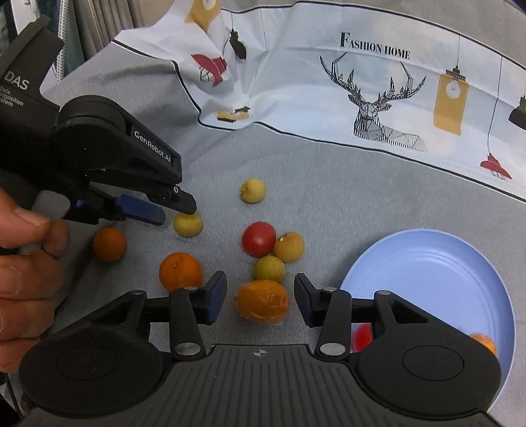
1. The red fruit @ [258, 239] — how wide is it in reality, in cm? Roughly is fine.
about 3 cm
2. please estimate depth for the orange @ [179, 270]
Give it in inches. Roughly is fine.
about 8 in
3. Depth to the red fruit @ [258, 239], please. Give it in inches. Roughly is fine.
about 9 in
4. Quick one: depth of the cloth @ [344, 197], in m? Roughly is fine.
about 0.27 m
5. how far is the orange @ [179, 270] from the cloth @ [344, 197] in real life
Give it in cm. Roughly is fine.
about 19 cm
